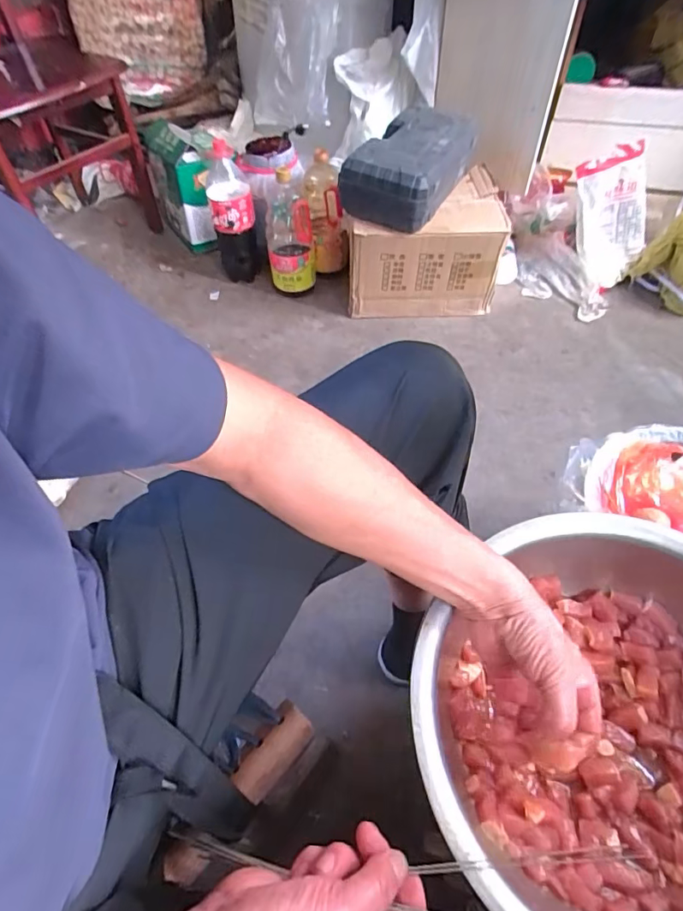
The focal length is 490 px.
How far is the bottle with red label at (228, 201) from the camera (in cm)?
118.4
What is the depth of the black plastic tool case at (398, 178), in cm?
100.9
